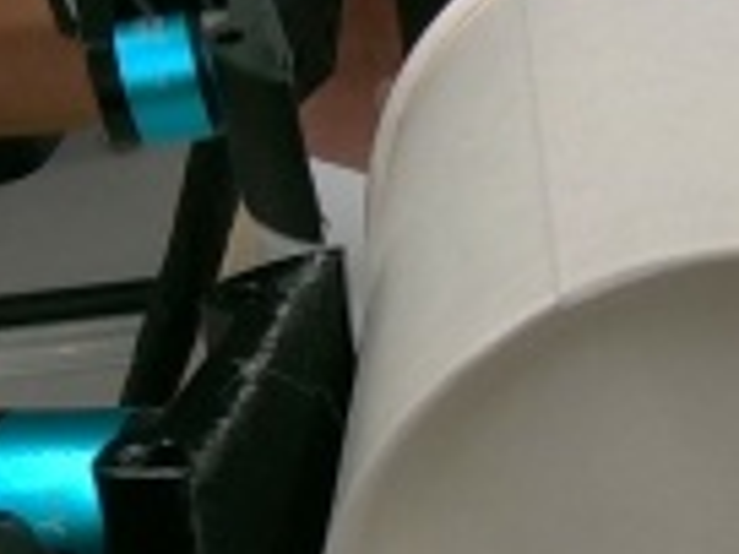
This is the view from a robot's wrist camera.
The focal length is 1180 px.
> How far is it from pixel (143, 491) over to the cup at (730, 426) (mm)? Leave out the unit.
38
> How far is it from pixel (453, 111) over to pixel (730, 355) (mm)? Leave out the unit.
45
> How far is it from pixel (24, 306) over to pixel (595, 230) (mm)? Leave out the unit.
1554
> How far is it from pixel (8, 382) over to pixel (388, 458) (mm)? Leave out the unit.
1490
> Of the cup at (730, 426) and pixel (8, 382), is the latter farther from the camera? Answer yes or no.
yes
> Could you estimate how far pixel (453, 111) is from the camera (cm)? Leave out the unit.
10.9
